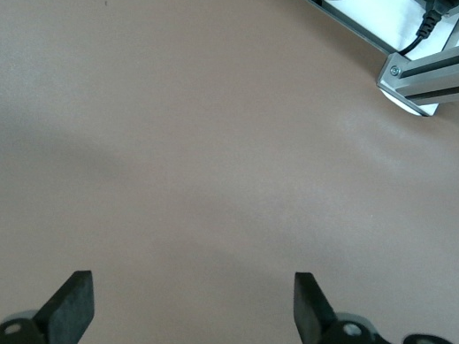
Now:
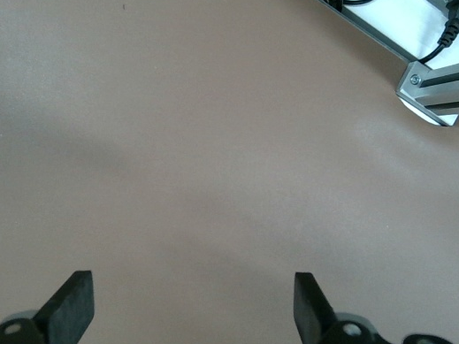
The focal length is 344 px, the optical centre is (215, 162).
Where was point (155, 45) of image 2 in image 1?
[137, 40]
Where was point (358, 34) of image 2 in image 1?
[338, 26]
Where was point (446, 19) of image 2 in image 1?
[423, 11]
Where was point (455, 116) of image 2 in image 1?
[435, 105]
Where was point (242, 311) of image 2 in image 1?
[230, 302]
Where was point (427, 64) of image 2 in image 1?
[406, 55]
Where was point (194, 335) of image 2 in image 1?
[182, 327]
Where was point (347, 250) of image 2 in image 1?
[332, 240]
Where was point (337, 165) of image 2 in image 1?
[320, 156]
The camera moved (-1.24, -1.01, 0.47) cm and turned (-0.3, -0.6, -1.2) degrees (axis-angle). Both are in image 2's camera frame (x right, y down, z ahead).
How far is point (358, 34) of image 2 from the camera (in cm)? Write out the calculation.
Same point in image 1: (338, 26)
Lens distortion: small
Without the rotation = (338, 26) rotated by (0.3, 0.6, 1.2) degrees = (345, 26)
Parallax in x = 345 - 358 = -13 px
Pixels from centre = 345 - 215 = 130 px
Depth = (focal length · move right - pixels from centre · move ahead) / parallax = (344 · (-1.24) - 130 · 0.47) / (-13) = (-426.56 - 61.1) / (-13) = -487.66 / (-13) = 37.5 cm
